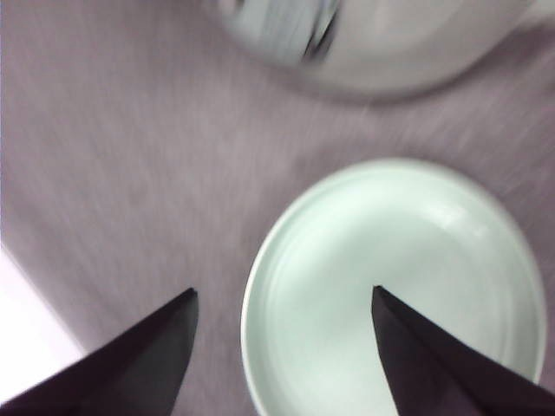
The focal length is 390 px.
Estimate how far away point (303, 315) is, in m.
0.262
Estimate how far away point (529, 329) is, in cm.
26.5
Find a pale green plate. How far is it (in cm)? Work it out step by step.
Location: (405, 225)
Edges: (242, 314), (533, 261)
Size in the image = √((533 - 242)² + (314 - 261)²) = 296 px
Physical size ≈ 19.5 cm
Distance = focal length × physical size / size in the image = 390 × 19.5 / 296 = 25.7 cm
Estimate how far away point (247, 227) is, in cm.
26.6
